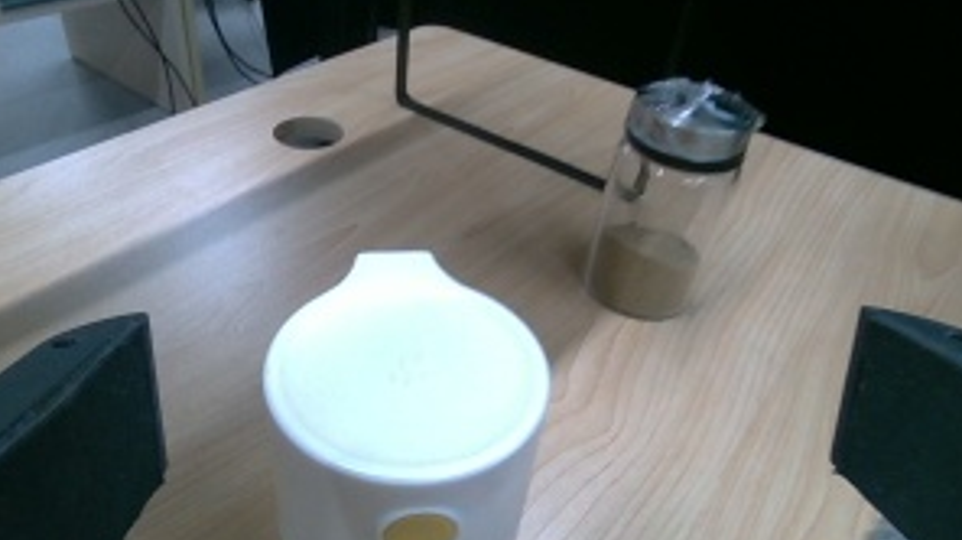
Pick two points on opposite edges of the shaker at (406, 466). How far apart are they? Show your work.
True span ≈ 5.7 cm
Edges: (274, 466), (531, 466)
Apparent span = 531 − 274 = 257 px
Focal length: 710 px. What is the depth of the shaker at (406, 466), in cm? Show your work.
Distance = focal length × true span ÷ apparent span = 710 × 5.7 ÷ 257 = 15.7 cm
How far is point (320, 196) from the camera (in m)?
0.470
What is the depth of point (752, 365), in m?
0.372
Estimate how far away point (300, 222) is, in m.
0.445
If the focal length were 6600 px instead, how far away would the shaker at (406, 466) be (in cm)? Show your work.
Distance = focal length × true span ÷ apparent span = 6600 × 5.7 ÷ 257 = 146.4 cm
